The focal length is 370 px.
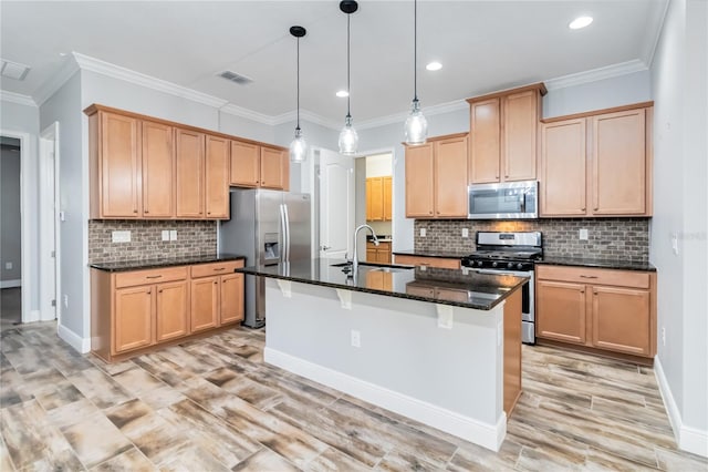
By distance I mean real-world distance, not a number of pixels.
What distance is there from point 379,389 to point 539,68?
3445 mm

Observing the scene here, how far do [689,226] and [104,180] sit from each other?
4520mm

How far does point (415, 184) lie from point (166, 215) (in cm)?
303

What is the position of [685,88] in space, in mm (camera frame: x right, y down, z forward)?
(1856, -827, 2055)

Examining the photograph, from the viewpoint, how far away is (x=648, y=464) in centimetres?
192

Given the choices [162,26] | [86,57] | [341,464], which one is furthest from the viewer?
[86,57]

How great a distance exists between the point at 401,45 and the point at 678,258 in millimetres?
2613

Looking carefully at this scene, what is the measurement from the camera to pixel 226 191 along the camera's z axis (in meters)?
4.56

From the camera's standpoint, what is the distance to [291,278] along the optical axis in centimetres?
252

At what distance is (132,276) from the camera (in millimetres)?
3447

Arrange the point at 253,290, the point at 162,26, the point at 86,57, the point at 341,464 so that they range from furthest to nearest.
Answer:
1. the point at 253,290
2. the point at 86,57
3. the point at 162,26
4. the point at 341,464

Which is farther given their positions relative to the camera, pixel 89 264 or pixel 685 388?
pixel 89 264

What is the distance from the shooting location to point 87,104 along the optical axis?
11.8 ft

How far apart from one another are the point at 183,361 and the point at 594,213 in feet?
14.0

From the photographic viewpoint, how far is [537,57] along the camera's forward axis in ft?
11.4

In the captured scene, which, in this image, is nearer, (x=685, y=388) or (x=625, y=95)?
(x=685, y=388)

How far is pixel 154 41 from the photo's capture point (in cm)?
321

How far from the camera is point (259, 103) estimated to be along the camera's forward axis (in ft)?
16.0

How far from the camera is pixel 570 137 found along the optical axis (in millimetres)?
3797

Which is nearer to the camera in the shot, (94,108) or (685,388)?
(685,388)

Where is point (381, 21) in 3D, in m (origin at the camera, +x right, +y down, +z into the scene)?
(0.21, -1.68, 2.88)

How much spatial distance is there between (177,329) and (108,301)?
73 cm

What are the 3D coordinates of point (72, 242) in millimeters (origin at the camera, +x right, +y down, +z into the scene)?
(-2924, 63, 3809)
